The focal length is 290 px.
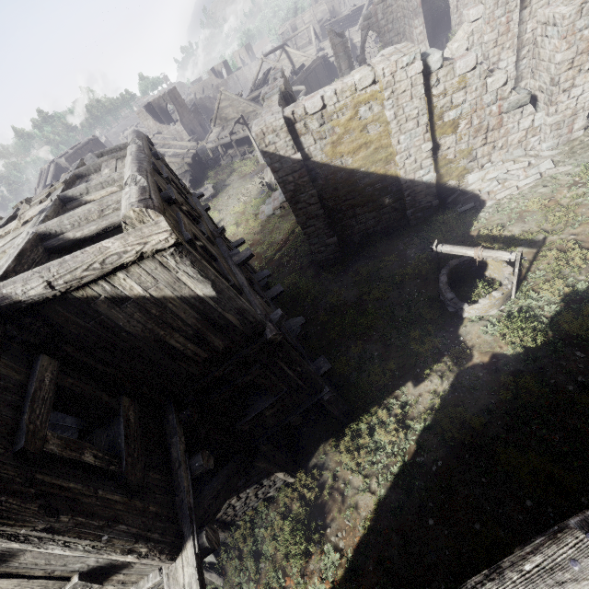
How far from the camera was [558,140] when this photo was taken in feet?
37.0

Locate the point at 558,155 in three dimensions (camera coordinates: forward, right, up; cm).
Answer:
(1117, 1000, 525)

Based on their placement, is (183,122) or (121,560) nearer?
(121,560)

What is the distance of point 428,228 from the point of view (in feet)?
43.0

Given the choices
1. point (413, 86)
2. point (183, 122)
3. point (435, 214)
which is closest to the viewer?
point (413, 86)

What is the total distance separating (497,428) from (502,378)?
1.22 m

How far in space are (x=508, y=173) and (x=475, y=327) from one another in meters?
7.05

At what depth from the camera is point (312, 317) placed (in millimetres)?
13867

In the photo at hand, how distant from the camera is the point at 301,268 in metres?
17.1

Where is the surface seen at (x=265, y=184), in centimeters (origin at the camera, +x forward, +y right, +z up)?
(2586, -255, 966)

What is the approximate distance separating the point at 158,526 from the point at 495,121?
49.4 ft

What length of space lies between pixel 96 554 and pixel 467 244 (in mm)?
12825

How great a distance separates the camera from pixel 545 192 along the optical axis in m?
10.5

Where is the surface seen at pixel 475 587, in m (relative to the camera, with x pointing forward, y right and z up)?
(1.50, 0.92, -1.49)

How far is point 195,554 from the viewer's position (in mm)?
3635

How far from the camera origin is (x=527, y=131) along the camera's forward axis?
446 inches

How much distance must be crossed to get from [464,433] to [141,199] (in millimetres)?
8284

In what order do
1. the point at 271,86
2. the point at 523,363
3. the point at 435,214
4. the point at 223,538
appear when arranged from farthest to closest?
the point at 271,86, the point at 435,214, the point at 223,538, the point at 523,363

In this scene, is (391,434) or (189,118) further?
(189,118)

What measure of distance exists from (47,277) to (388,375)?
8.71m

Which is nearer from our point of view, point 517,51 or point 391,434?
point 391,434

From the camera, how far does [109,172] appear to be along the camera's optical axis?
7.89 m

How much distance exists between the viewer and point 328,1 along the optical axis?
52.8 meters
